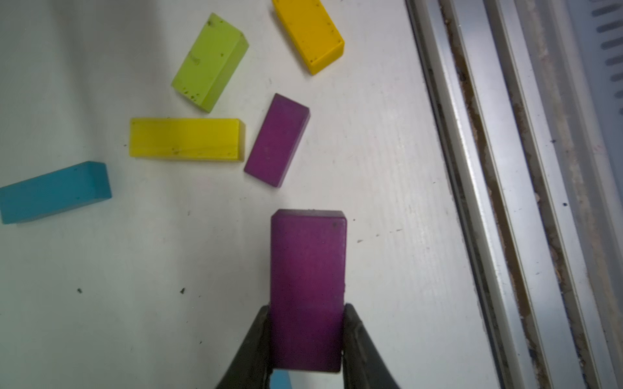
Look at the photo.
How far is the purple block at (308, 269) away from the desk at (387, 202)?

About 4.1 in, straight-line.

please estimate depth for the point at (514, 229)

6.2 in or so.

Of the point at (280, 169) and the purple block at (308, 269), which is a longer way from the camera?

It's the point at (280, 169).

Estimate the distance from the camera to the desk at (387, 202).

6.5 in.

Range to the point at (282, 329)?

Looks like 3.3 in.

